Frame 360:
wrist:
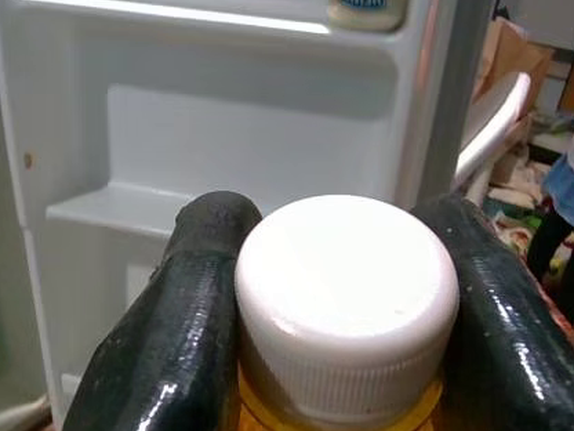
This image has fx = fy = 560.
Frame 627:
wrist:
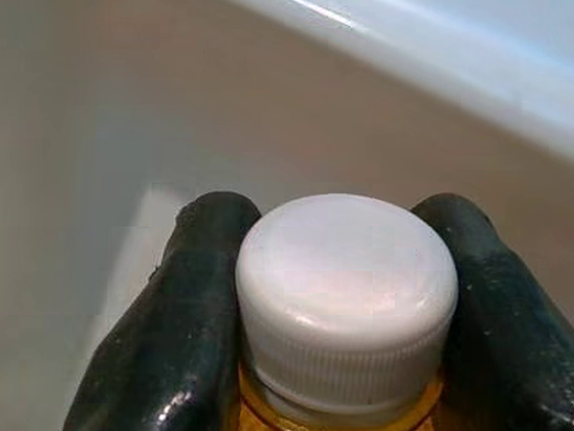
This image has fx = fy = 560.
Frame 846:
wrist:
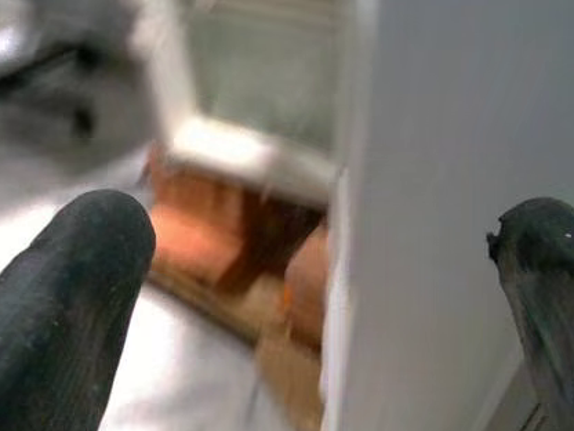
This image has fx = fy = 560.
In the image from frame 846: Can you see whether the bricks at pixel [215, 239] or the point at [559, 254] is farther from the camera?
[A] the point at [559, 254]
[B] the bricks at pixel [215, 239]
B
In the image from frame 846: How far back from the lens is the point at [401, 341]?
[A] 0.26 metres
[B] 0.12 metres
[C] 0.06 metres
A
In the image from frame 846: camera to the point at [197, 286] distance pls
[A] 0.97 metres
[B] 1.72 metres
A
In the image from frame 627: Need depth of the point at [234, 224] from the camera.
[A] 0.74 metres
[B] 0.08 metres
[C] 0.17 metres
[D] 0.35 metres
B
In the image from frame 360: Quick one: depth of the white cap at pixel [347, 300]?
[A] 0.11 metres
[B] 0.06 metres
B
